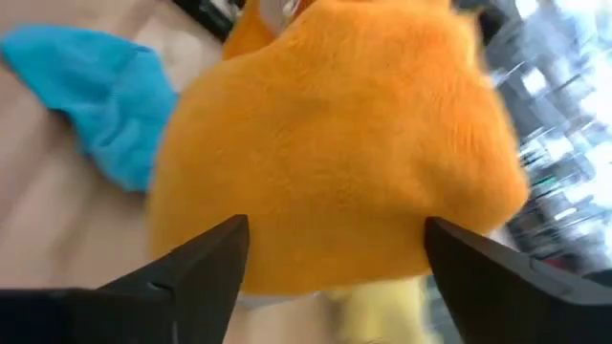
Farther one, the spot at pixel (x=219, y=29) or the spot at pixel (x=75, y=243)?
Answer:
spot at pixel (x=219, y=29)
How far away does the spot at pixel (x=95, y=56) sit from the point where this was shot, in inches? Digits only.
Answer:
12.4
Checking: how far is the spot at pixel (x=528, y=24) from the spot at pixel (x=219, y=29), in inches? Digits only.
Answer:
192.8
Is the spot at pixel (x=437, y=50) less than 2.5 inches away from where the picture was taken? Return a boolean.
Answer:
false
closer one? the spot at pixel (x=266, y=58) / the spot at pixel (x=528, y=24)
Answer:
spot at pixel (x=266, y=58)
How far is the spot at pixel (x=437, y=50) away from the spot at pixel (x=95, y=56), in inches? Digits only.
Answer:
13.6
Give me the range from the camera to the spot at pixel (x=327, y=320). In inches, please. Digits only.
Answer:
17.2
